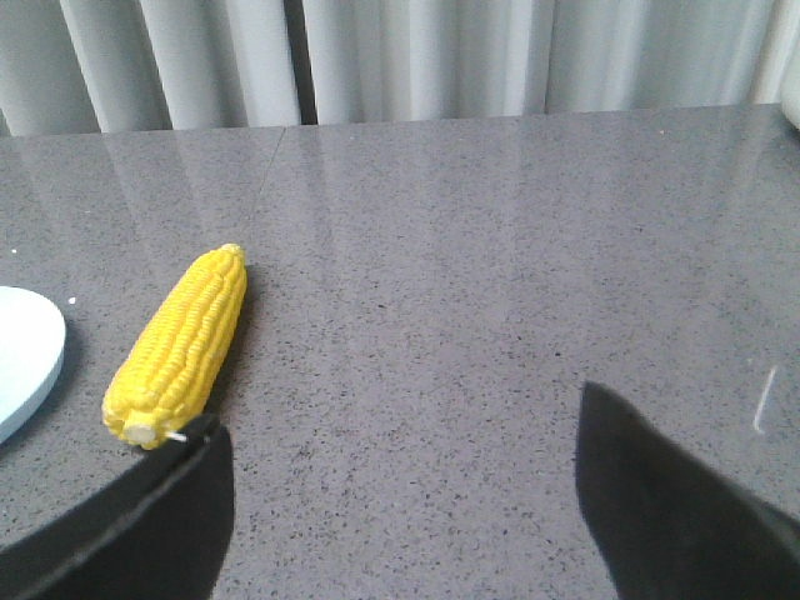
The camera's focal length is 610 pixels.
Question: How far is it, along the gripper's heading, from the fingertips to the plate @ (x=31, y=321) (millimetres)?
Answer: 282mm

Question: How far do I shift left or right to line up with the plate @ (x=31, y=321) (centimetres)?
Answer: Left by 24.9cm

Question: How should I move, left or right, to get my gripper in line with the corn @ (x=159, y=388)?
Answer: Left

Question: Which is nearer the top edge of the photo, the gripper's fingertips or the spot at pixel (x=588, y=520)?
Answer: The gripper's fingertips

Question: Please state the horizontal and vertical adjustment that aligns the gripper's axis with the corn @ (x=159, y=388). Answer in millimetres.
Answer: Left by 126mm, down by 90mm

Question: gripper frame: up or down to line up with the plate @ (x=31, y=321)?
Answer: Down

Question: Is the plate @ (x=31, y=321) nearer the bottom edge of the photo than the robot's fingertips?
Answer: No

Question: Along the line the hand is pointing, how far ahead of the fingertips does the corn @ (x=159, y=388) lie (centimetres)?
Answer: 18.0cm

